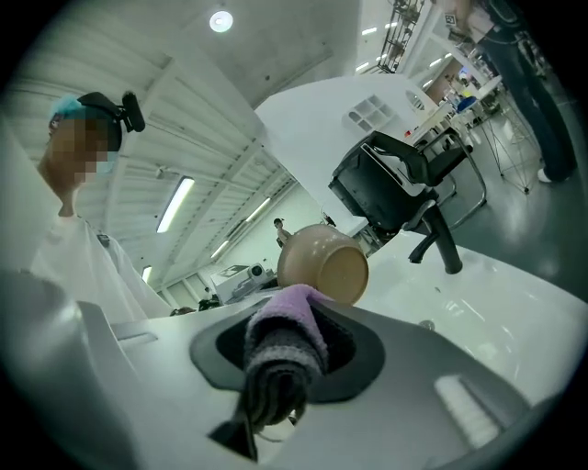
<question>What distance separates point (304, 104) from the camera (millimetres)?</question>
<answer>2349</answer>
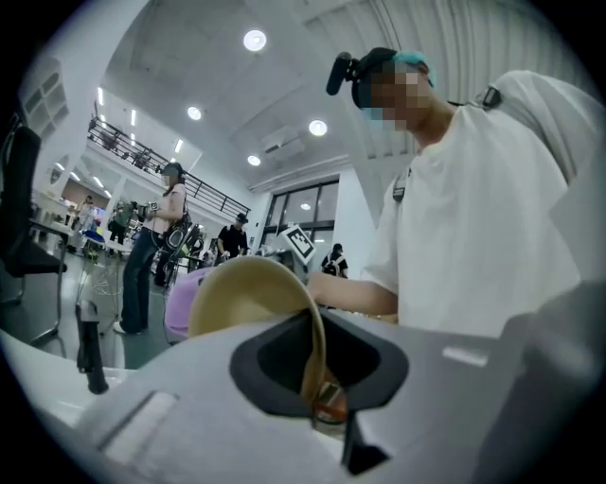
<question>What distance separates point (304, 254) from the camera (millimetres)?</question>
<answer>234</answer>
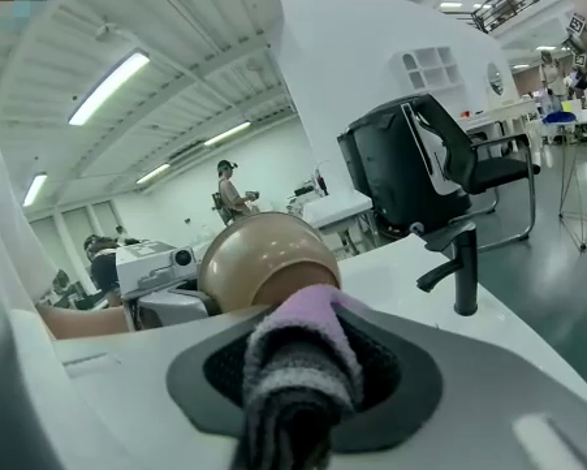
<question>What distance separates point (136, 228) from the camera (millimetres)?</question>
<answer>4985</answer>
